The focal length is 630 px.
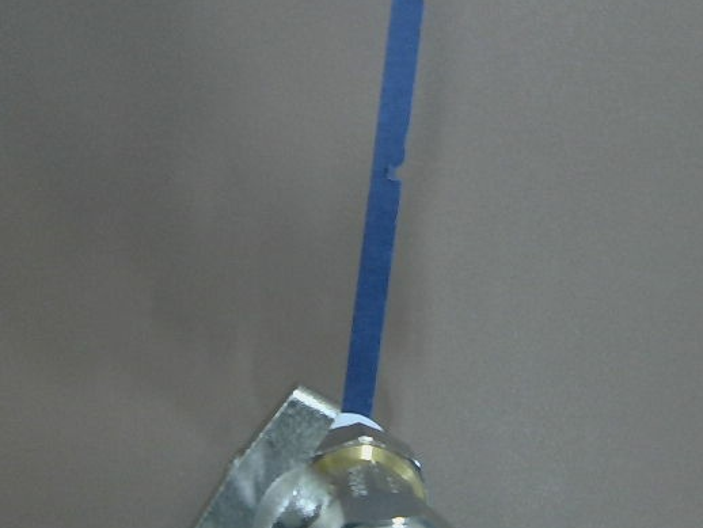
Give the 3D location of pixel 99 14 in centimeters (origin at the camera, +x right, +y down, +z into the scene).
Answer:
(-7.6, -7.5, 18.8)

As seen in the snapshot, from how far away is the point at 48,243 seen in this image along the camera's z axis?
0.643ft

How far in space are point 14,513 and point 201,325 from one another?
0.088m

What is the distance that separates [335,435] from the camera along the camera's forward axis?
17.0 cm

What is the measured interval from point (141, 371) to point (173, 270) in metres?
0.034

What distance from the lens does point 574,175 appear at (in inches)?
7.80

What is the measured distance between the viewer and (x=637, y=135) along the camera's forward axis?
0.197 meters

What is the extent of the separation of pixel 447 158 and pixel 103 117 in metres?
0.107

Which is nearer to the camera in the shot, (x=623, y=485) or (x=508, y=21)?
(x=508, y=21)

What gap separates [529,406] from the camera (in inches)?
8.16

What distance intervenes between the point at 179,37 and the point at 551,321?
0.146m

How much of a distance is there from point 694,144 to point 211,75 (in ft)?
0.500

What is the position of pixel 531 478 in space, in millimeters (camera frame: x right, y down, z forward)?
(59, 71, 210)

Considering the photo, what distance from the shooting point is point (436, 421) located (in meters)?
0.207

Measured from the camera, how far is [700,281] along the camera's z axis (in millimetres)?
203

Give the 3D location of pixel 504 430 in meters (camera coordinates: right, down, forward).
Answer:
(0.050, 0.055, 0.208)

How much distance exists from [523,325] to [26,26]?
0.179 metres

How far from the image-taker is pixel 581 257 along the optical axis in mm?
201

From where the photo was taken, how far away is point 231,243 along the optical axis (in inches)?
7.78
